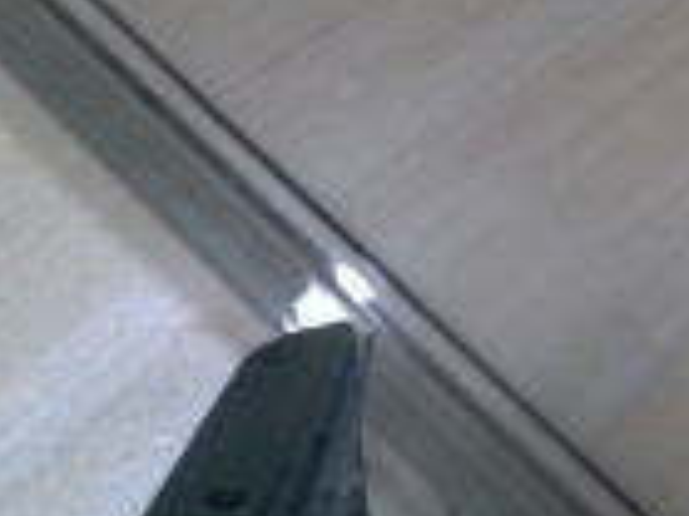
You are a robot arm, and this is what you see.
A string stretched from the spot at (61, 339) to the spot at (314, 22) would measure 5 centimetres.
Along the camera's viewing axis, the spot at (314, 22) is 14 centimetres out.
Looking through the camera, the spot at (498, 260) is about 13 centimetres away.
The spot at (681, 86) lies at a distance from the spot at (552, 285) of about 4 centimetres.
